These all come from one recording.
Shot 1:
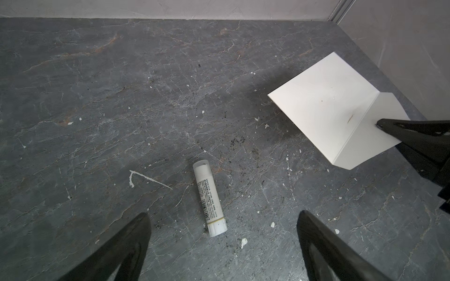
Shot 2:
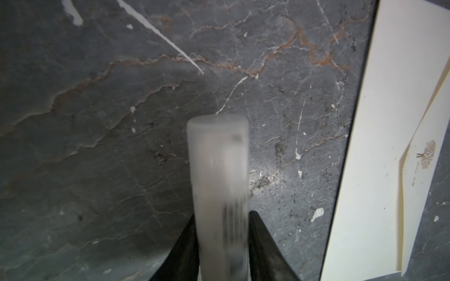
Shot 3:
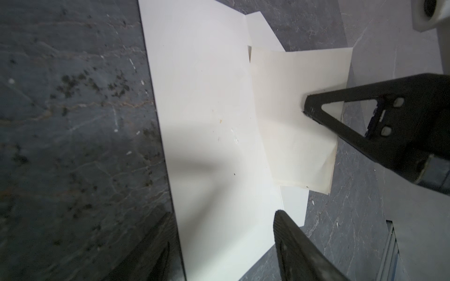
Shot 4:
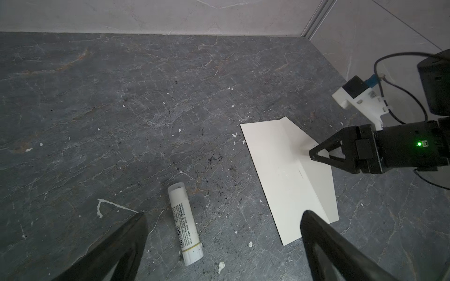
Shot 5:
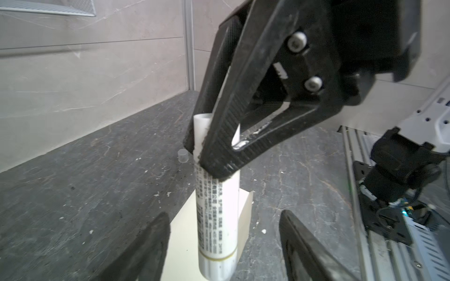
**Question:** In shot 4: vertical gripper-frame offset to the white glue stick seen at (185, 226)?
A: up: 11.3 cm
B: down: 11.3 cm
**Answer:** B

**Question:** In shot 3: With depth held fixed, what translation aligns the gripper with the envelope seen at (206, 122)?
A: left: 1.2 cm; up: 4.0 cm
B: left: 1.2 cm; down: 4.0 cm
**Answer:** A

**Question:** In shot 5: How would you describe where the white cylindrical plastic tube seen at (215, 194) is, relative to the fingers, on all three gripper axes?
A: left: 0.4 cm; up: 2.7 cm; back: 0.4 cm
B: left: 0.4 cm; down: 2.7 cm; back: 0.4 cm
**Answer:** A

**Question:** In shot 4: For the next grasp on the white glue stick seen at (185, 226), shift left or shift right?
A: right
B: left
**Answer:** B

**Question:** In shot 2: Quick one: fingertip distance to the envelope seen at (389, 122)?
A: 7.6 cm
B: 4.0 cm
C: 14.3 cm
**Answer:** C

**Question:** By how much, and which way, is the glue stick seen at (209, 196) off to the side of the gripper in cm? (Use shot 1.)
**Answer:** left: 1.9 cm

